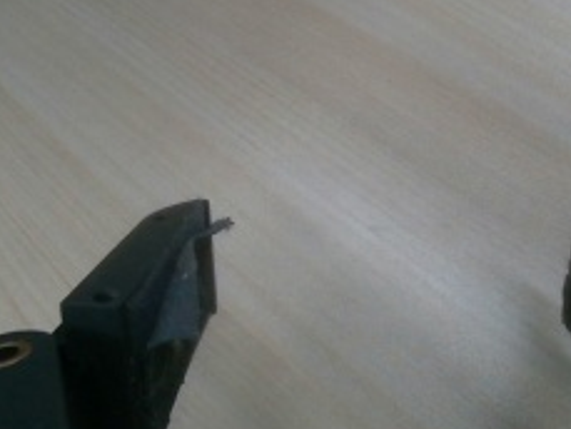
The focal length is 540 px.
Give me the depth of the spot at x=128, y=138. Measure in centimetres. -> About 15.9 centimetres from the camera.
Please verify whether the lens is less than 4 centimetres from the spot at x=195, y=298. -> No.
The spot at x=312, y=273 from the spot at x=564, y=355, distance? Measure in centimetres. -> Approximately 5.9 centimetres.
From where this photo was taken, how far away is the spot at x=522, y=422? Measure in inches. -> I'd estimate 4.3 inches.
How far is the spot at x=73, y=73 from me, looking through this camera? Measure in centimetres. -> About 17.4 centimetres from the camera.
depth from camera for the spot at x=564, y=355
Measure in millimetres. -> I'd estimate 113 millimetres.
